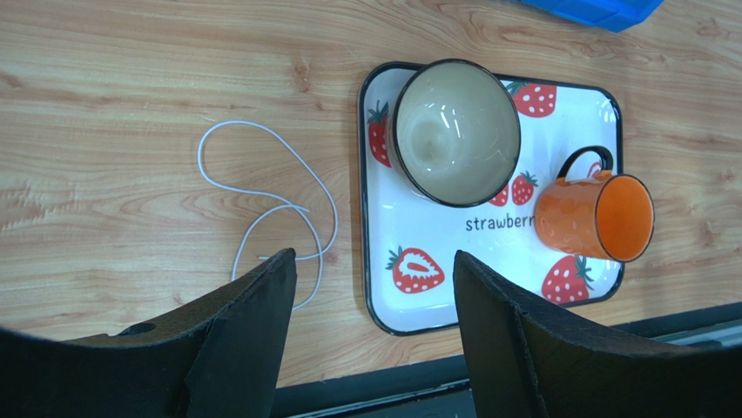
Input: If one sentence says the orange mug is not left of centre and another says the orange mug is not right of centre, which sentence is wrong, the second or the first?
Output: The second
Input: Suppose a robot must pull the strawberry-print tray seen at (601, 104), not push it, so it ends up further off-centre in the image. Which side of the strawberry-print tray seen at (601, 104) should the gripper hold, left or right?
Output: Right
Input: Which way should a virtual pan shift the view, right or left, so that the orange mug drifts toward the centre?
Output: Right
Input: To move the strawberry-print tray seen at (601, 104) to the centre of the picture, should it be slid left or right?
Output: Left
